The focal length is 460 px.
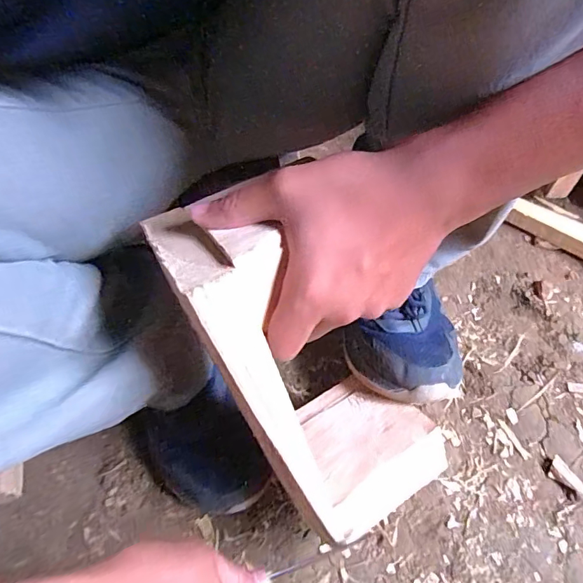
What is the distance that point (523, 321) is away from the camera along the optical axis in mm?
506

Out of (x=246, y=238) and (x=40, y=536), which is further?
(x=40, y=536)

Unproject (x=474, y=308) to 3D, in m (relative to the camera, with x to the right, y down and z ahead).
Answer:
(0.218, 0.019, 0.518)

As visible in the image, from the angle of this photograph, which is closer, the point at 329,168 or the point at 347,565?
the point at 329,168

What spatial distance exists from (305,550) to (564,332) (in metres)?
0.354

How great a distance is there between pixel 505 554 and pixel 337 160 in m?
0.386

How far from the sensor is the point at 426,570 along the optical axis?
0.413 m

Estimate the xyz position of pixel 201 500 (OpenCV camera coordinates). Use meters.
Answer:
(-0.074, 0.183, 0.440)

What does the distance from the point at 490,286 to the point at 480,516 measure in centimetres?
24.8

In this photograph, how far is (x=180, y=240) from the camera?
28.2 centimetres

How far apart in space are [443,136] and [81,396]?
0.251 meters

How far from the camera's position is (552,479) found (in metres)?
0.421

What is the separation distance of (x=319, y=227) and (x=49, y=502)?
1.384 ft

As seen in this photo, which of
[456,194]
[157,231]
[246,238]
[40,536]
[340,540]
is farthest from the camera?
[40,536]

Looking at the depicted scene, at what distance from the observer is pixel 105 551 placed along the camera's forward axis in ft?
1.549

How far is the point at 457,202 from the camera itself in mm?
223

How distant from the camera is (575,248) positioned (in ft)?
1.696

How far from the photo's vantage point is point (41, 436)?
0.891ft

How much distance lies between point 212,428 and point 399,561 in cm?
20.7

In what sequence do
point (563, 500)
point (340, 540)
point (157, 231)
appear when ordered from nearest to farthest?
point (157, 231), point (340, 540), point (563, 500)

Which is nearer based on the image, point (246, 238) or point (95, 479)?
point (246, 238)

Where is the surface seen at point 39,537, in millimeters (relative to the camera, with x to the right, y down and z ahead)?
(-223, 223, 480)

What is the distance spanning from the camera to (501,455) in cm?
44.3
